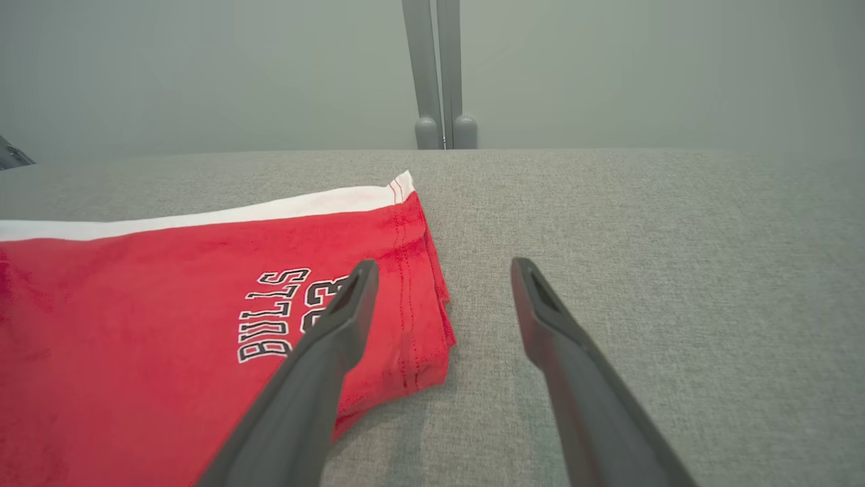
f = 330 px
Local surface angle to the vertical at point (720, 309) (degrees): 90
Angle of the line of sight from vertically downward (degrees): 43
